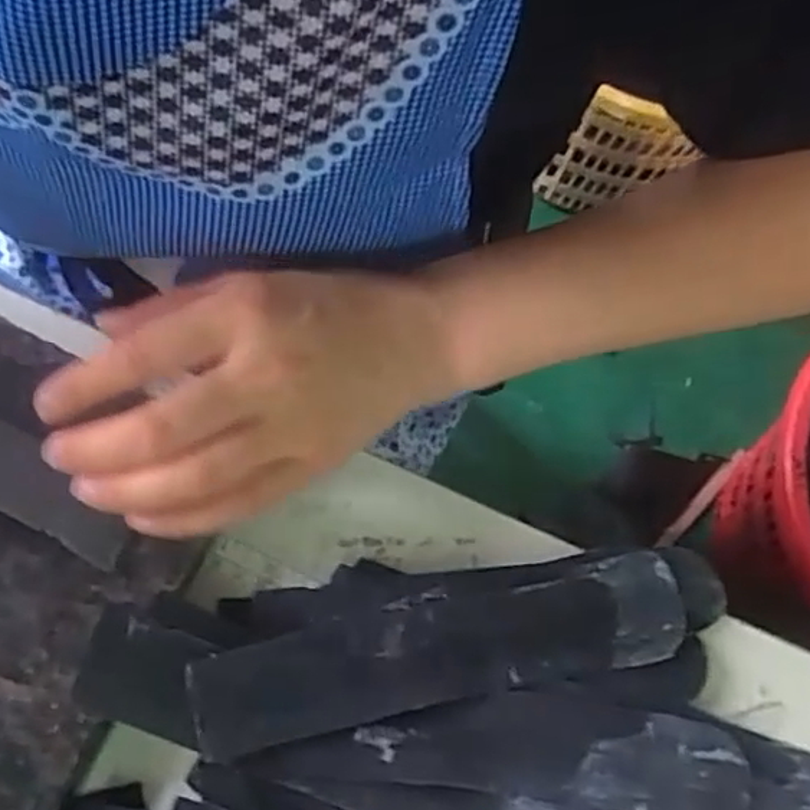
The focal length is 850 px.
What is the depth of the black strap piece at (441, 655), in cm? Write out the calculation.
Edges: (189, 702), (680, 588)
Real size: about 18.6 cm
Size in the image = sqrt((680 - 189)^2 + (702 - 588)^2) = 504 px
Distance from the camera = focal length * real size / size in the image = 850 * 18.6 / 504 = 31.4 cm
